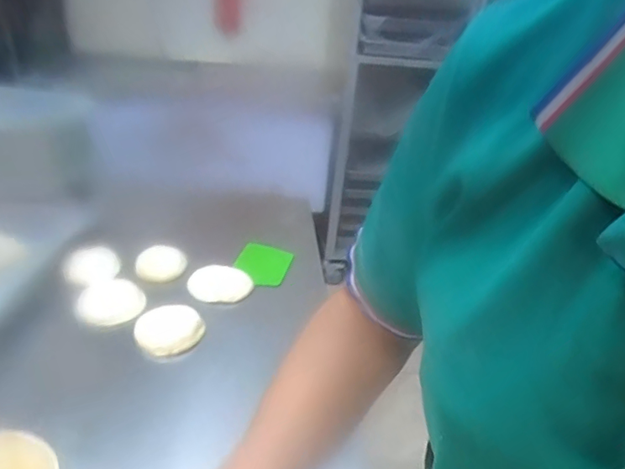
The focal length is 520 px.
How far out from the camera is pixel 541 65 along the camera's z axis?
0.711ft

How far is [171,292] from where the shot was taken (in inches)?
32.18

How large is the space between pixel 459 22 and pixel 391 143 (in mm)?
509

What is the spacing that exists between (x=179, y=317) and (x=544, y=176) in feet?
1.969

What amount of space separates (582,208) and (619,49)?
59 millimetres

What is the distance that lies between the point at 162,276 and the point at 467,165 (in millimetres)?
680

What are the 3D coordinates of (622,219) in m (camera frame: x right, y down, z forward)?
(0.097, -0.005, 0.163)

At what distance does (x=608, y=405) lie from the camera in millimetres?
178

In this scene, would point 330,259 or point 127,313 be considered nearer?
point 127,313

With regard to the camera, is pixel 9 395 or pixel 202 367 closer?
pixel 9 395

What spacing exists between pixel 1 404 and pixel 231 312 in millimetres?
305

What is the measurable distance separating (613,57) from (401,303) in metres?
0.178

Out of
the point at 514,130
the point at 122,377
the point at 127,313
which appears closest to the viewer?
the point at 514,130

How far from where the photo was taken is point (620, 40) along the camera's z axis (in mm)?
188

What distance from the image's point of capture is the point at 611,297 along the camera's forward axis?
0.179 meters

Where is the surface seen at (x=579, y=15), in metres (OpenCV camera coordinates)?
(0.108, -0.088, 0.209)

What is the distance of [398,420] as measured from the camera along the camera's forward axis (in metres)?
0.565

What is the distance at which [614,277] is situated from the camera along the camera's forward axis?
17.9cm

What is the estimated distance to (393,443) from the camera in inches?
22.21

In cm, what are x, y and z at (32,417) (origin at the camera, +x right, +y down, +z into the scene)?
(-31.1, 20.3, 57.5)

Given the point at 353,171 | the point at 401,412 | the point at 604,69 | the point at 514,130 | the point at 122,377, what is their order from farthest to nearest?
the point at 353,171, the point at 122,377, the point at 401,412, the point at 514,130, the point at 604,69

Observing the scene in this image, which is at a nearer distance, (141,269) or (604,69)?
(604,69)

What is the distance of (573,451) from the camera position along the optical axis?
181 millimetres
